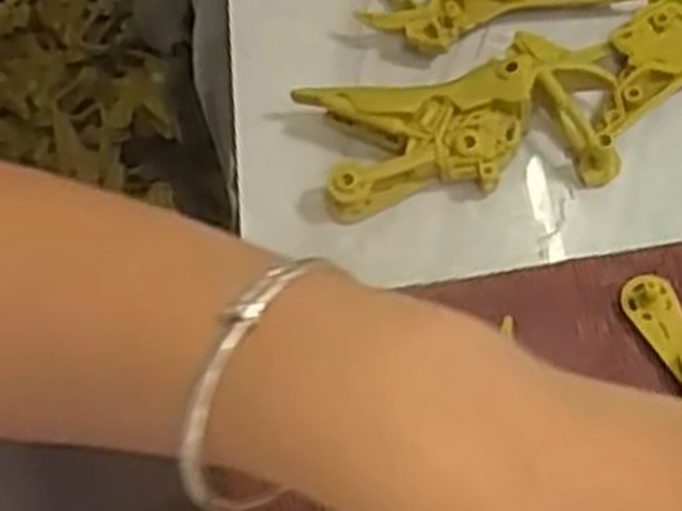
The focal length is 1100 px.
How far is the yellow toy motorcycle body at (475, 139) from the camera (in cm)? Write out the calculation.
Opposite edges: (292, 98), (609, 53)
Real size ≈ 10.7 cm
Size in pixels = √((609 - 292)² + (98 - 53)²) = 320 px
Depth = focal length · real size / size in pixels = 1100 · 10.7 / 320 = 36.8 cm
